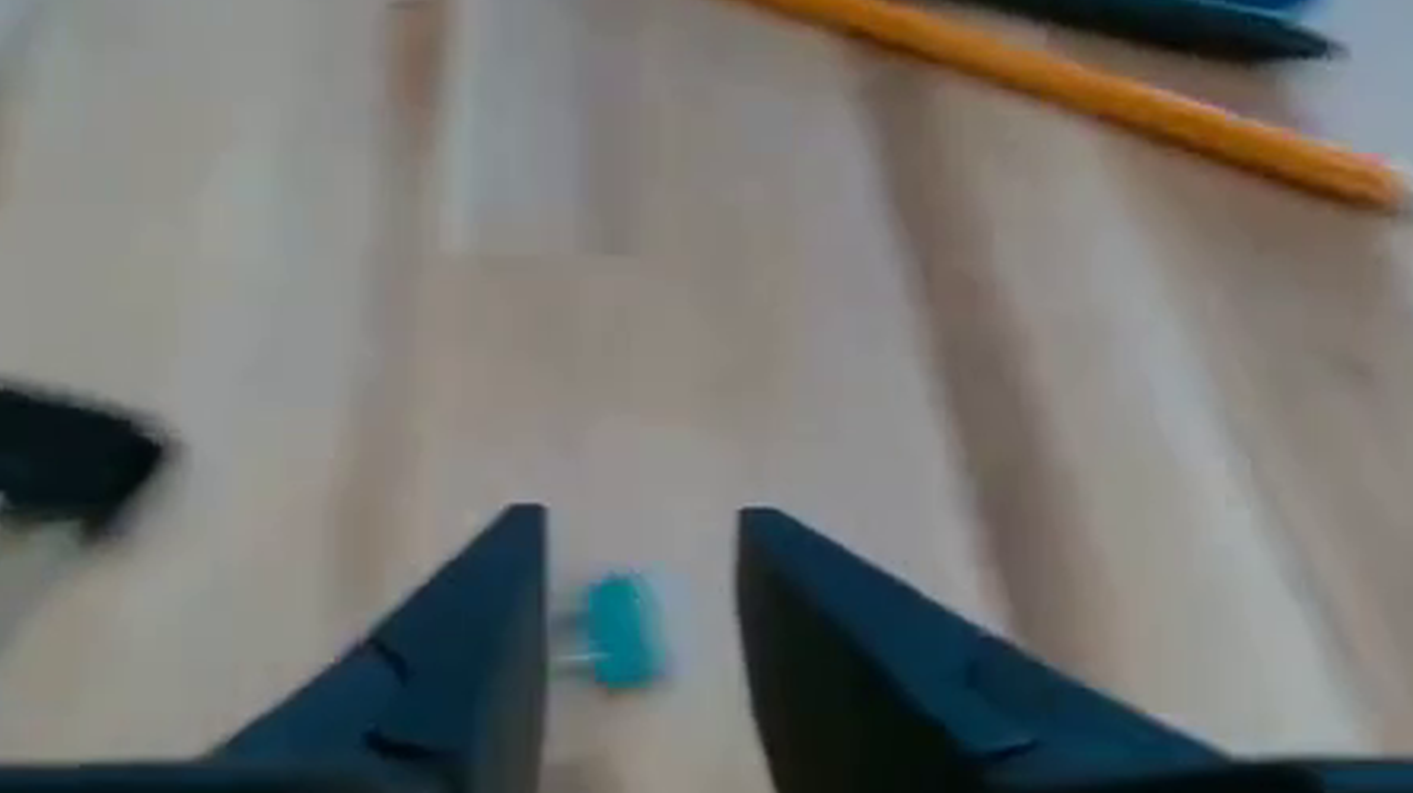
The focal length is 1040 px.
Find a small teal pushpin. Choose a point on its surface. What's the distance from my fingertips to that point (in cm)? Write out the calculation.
Where the fingertips would meet: pixel (658, 546), depth ≈ 10.9 cm
Small teal pushpin: pixel (618, 657), depth ≈ 14.7 cm
Ahead = object depth - fingertip depth = 14.7 - 10.9 = 3.8 cm
Right of the fingertips ≈ -0.2 cm
Down from the fingertips ≈ 2.3 cm
Total distance = √(ahead² + right² + down²) = √(3.8² + (-0.2)² + 2.3²) = 4.4 cm
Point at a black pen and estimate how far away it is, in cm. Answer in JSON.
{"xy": [1169, 20], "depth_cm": 21.9}
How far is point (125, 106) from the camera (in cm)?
22.9
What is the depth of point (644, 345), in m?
0.182
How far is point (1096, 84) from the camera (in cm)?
20.8
